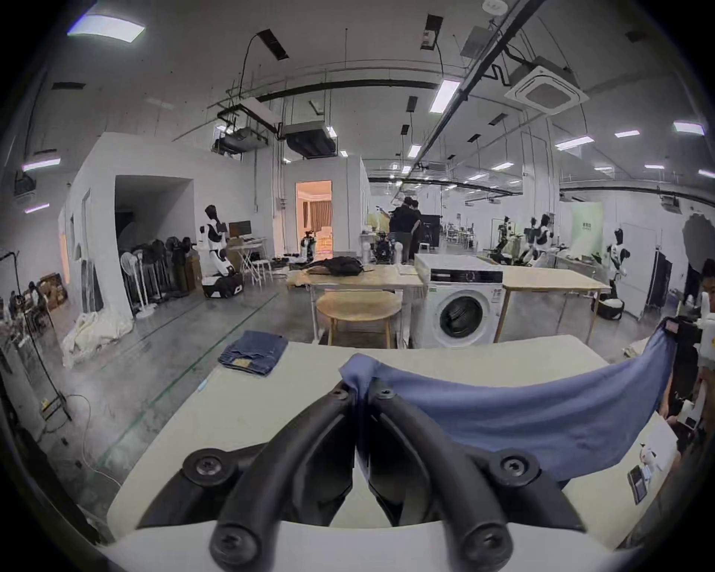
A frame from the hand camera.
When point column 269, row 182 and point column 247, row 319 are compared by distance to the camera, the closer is point column 247, row 319.
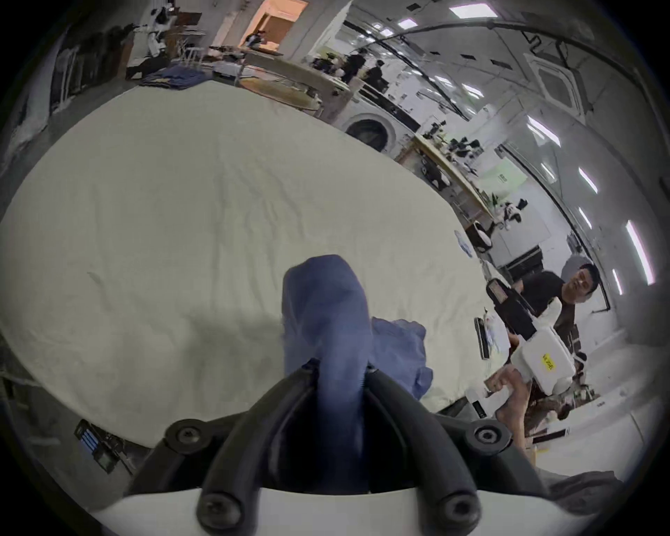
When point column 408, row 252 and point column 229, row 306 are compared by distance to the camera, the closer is point column 229, row 306.
